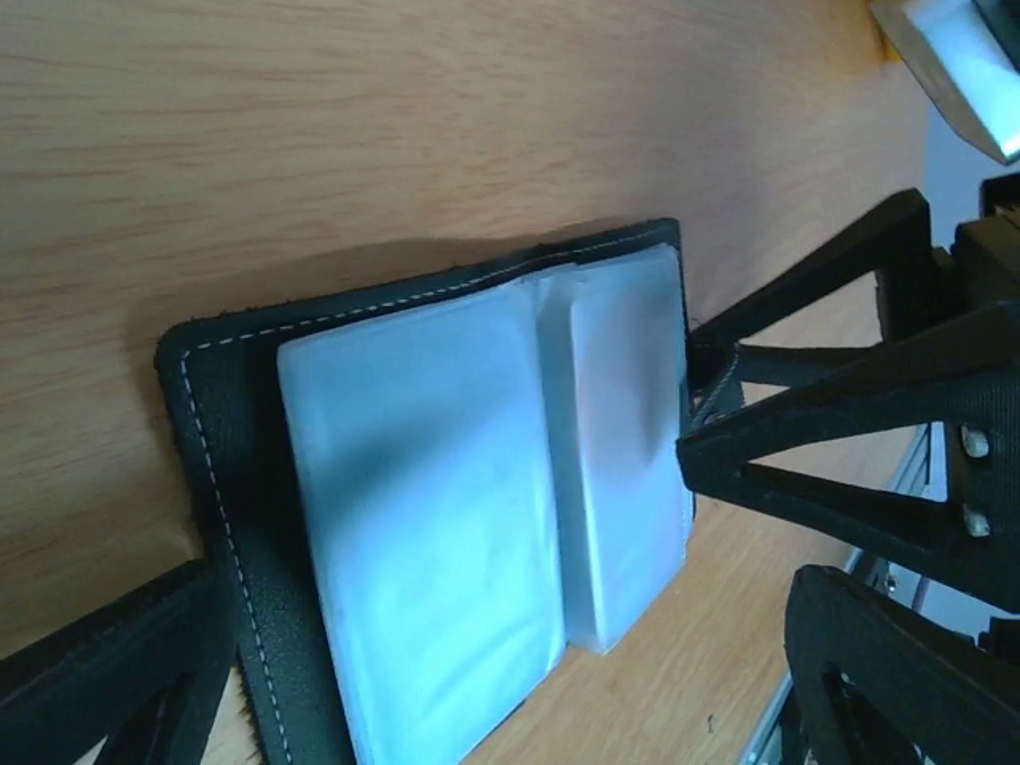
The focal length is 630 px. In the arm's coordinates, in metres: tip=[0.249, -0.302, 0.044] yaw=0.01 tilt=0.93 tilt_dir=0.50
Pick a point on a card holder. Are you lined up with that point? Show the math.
Card holder: at (214, 362)
Going straight down, the gripper lands at: (401, 558)
Gap right in the picture ~ -0.030 m
Gap up in the picture ~ 0.036 m
Picture right, in the arm's axes = (cos(yaw), sin(yaw)) = (cos(0.01), sin(0.01)) = (1.000, 0.010)
Picture up, in the arm's axes = (-sin(yaw), cos(yaw)) = (-0.010, 1.000)
Move = gap right * picture right + gap up * picture up = -0.030 * (1.000, 0.010) + 0.036 * (-0.010, 1.000) = (-0.030, 0.036) m
Target = tip + move = (0.249, -0.302) + (-0.030, 0.036) = (0.219, -0.266) m
Length of the move = sqrt((-0.030)**2 + 0.036**2) = 0.047 m
Lined up (within 0.02 m)? 0.047 >= 0.02, so no
